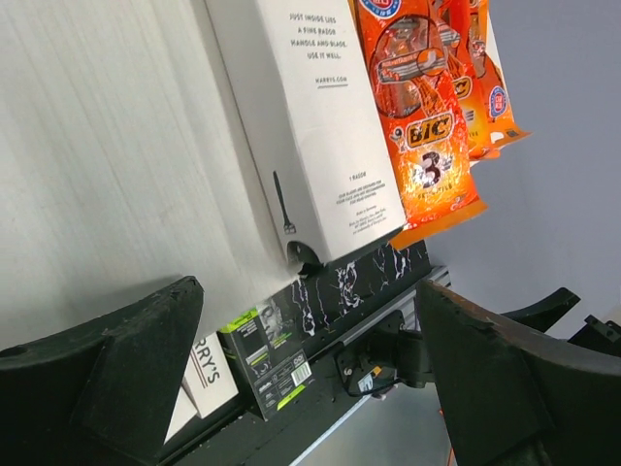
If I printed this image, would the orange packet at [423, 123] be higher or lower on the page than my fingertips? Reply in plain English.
In the image, the orange packet at [423, 123] appears higher than the fingertips.
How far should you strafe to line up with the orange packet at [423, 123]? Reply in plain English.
2.5 in right to line up with the orange packet at [423, 123].
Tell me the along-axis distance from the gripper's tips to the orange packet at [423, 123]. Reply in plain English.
4.2 in from the fingertips.
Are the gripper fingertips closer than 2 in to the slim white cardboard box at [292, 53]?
No.
